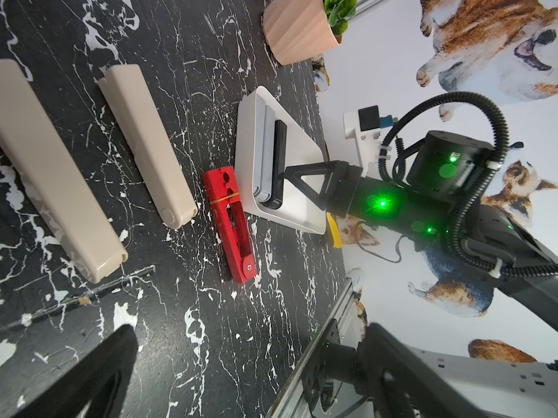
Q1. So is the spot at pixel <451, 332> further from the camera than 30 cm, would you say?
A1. yes

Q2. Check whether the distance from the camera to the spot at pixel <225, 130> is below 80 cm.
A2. yes

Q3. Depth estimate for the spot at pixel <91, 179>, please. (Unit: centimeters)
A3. 17.6 cm

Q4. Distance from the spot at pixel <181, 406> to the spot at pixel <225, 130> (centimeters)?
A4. 31.1 cm

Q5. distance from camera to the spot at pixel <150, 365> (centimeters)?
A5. 20.5 cm

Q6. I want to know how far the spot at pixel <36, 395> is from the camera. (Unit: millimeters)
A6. 137 mm

